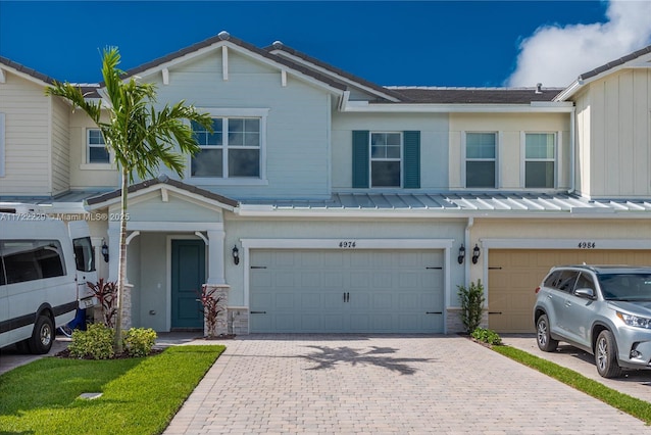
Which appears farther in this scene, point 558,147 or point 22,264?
point 558,147

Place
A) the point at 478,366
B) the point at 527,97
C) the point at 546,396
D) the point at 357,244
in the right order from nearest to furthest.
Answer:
the point at 546,396
the point at 478,366
the point at 357,244
the point at 527,97

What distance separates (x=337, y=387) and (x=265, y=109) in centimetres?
828

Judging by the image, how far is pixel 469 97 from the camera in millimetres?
17456

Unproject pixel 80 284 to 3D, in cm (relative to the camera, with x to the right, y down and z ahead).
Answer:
(-556, 151, 1264)

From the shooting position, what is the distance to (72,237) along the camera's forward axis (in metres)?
12.5

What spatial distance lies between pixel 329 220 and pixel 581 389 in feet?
22.7

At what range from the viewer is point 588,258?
14.0m

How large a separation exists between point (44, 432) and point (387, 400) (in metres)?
4.28

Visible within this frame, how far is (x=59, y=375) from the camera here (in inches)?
343

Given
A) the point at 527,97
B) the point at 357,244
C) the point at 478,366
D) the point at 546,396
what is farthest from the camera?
the point at 527,97

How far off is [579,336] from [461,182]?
6.42 metres

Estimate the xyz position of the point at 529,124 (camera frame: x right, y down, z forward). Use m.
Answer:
(5.70, -2.61, 15.61)

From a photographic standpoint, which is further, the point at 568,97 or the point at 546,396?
the point at 568,97

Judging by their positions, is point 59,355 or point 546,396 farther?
point 59,355

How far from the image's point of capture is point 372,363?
1020 cm

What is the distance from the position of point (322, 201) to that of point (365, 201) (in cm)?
111

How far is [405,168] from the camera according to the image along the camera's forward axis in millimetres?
15454

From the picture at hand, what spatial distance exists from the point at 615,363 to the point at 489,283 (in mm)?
5260

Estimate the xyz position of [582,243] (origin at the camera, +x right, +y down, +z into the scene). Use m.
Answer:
(6.34, 0.64, 13.79)

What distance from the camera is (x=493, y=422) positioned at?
6908mm

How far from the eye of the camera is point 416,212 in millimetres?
13391

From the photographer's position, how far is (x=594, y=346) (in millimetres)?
9537
